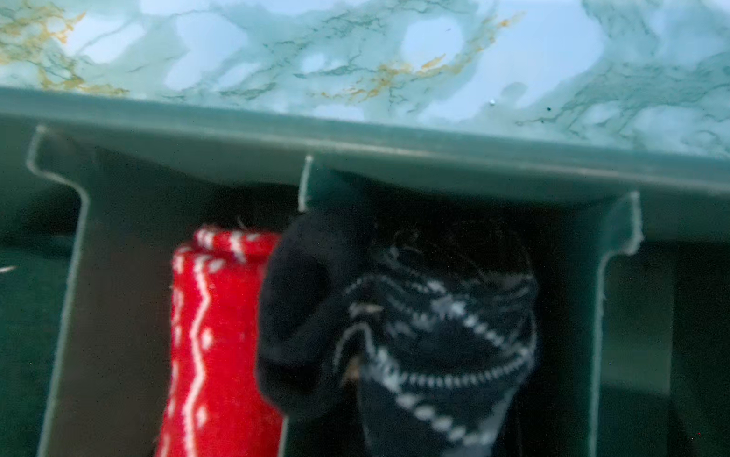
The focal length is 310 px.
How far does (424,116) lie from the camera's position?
134 millimetres

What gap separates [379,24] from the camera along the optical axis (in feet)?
0.460

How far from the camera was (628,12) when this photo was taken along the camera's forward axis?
112 mm

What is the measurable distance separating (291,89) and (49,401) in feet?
0.400

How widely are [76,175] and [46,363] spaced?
0.056 meters

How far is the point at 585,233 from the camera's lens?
0.205 ft

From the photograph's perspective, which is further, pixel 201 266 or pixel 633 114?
pixel 633 114

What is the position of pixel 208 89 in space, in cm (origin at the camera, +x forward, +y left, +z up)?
(16.1, 7.3, 6.3)

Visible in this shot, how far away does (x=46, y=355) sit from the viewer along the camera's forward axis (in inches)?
4.22

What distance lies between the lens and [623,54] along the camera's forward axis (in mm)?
112

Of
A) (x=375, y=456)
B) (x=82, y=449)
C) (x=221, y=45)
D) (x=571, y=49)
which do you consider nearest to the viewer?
(x=375, y=456)

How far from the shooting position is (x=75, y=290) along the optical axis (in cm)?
8.7

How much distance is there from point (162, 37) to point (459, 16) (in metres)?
0.146

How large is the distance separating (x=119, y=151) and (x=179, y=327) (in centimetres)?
4.4

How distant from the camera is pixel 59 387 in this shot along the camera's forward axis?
88 millimetres

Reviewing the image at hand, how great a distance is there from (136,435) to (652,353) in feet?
0.573

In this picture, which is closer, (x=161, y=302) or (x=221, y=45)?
(x=161, y=302)

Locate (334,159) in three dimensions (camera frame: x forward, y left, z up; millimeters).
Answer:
(60, 5, 13)

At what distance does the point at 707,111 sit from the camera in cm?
10.4

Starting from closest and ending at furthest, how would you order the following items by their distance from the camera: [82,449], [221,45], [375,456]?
[375,456] → [82,449] → [221,45]

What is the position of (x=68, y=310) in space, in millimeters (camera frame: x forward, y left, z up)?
(87, 67, -17)

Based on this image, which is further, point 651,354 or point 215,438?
point 651,354
